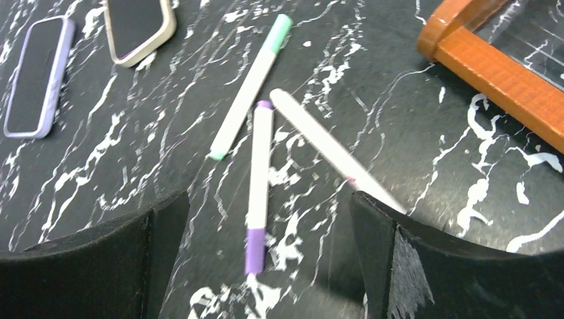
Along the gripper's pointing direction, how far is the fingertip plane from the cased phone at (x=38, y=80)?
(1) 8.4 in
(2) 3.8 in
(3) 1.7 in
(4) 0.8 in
1
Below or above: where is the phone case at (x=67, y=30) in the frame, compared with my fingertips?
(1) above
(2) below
1
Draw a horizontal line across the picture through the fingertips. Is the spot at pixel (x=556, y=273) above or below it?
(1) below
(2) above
1
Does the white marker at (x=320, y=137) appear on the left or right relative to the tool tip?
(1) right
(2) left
1
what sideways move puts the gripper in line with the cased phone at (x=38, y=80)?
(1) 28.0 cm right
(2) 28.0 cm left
2
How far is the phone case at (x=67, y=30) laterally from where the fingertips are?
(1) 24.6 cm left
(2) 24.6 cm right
1
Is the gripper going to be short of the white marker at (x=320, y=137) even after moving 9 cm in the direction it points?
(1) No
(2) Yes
1
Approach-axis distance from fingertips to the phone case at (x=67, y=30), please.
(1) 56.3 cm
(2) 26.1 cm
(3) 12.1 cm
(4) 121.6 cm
2
